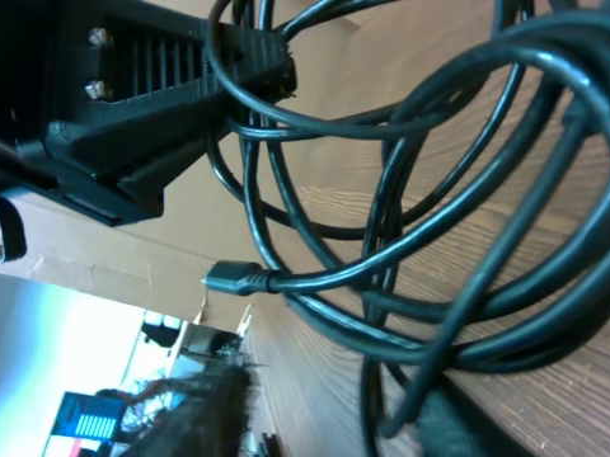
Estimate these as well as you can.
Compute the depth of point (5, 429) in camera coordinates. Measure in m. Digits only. 3.388
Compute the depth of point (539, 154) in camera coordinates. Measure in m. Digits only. 0.283
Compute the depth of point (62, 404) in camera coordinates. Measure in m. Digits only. 2.395
